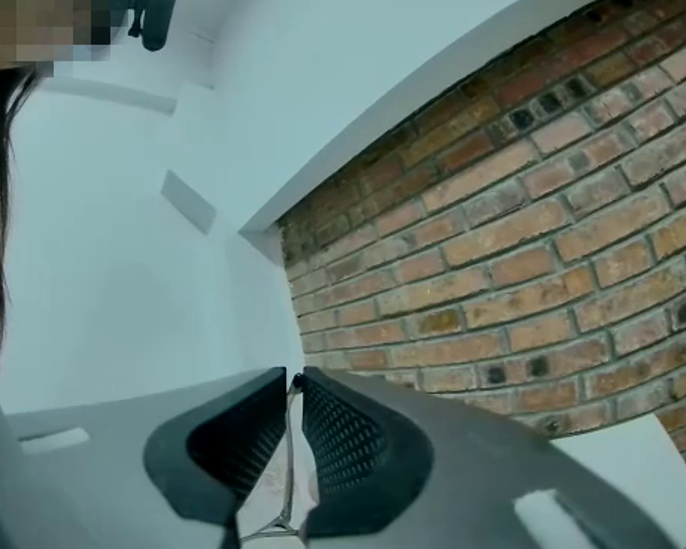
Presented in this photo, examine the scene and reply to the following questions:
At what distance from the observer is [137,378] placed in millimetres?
393

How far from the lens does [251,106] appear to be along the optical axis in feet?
1.970

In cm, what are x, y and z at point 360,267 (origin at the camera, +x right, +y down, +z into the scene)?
(4.3, -1.7, 56.9)

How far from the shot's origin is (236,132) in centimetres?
65.7

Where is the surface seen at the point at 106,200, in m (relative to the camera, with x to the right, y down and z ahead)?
(-0.699, -0.217, 0.424)

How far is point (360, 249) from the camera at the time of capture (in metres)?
0.570

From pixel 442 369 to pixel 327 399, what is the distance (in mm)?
436

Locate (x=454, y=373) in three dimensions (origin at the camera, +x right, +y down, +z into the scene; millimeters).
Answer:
(226, 197, 425)

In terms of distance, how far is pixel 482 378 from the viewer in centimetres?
39.2

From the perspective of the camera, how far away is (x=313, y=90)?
44.1 cm

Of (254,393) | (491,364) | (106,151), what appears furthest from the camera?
(106,151)

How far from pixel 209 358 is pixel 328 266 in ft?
1.397

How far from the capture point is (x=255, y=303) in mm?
662

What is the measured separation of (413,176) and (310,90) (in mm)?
328

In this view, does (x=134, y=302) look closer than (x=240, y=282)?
Yes

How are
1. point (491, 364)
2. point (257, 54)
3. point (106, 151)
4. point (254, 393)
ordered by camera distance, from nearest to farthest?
point (254, 393)
point (491, 364)
point (106, 151)
point (257, 54)

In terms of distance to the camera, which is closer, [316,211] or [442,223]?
[442,223]

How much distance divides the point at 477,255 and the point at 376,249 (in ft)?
0.728

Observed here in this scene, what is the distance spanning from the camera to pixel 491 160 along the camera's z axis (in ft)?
1.260

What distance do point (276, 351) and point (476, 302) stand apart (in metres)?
0.551

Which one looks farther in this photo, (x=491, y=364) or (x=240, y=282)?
(x=240, y=282)

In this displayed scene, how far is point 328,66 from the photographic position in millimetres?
412

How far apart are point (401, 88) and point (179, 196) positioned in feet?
2.301
